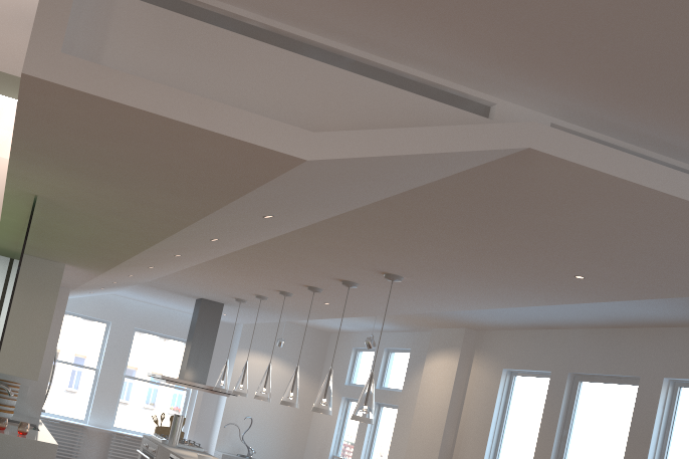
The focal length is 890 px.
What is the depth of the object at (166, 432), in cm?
1067.0
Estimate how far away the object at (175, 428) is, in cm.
977.0
